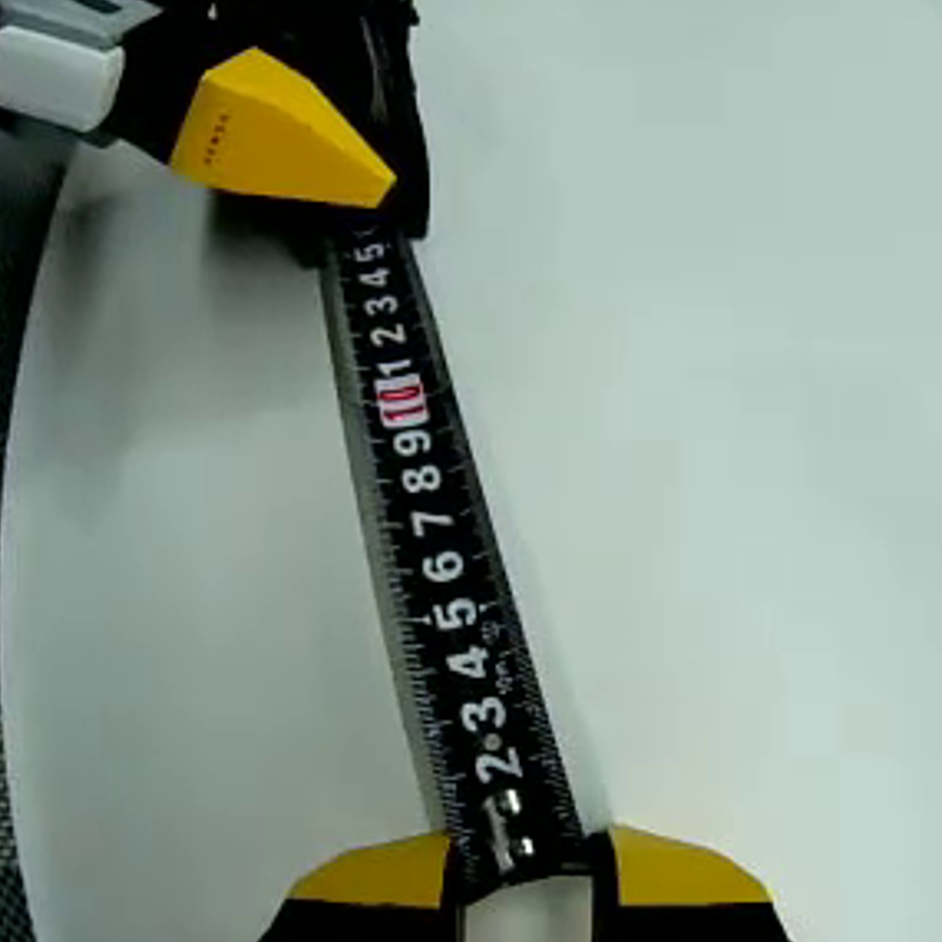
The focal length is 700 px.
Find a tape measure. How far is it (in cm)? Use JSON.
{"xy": [461, 656], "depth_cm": 12.1}
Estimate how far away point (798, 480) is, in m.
0.156
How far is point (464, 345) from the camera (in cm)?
17.3
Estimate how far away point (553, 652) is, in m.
0.143
